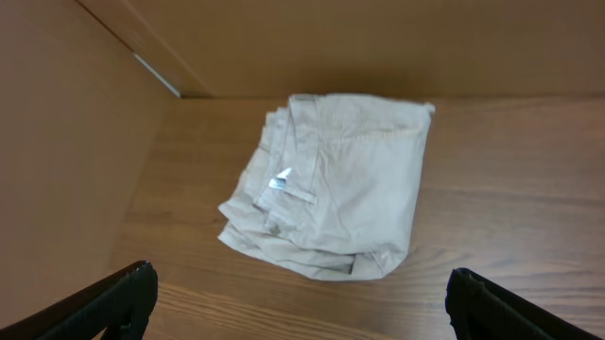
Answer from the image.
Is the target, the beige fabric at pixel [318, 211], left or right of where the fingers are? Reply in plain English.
Measured against the claw, the beige fabric at pixel [318, 211] lies right.
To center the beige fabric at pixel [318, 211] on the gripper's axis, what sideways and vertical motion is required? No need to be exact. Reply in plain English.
To line the gripper up with the beige fabric at pixel [318, 211] in its own frame, it should move 0.02 m right and 0.18 m down.
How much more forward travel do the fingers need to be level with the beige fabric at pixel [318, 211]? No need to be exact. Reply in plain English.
In the pointing direction, the distance still to close between the jaws and the beige fabric at pixel [318, 211] is 0.31 m.
